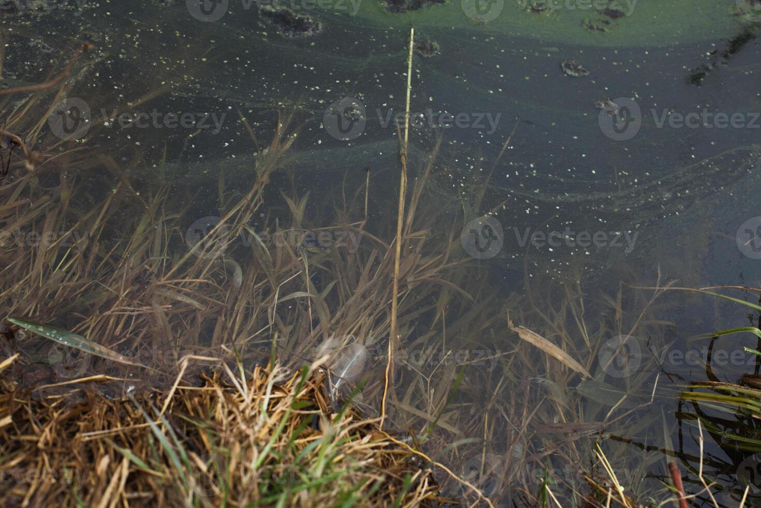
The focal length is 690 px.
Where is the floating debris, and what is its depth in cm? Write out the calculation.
Location: (291, 22)
Edges: (260, 11), (320, 31)
Apparent size = √((320 − 260)² + (31 − 11)²) = 63 px
Actual size ≈ 13.0 cm
Distance = focal length × actual size ÷ apparent size = 690 × 13.0 ÷ 63 = 142.4 cm
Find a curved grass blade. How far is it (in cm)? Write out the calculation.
Location: (74, 340)
Edges: (8, 318), (153, 369)
Apparent size = √((153 − 8)² + (369 − 318)²) = 154 px
Actual size ≈ 23.4 cm
Distance = focal length × actual size ÷ apparent size = 690 × 23.4 ÷ 154 = 104.8 cm
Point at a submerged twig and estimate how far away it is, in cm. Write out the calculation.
Location: (399, 229)
Edges: (380, 424), (414, 28)
Apparent size = √((414 − 380)² + (424 − 28)²) = 397 px
Actual size ≈ 65.8 cm
Distance = focal length × actual size ÷ apparent size = 690 × 65.8 ÷ 397 = 114.4 cm
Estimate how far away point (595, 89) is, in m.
1.406
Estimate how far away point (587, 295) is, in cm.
126.5
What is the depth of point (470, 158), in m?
1.331
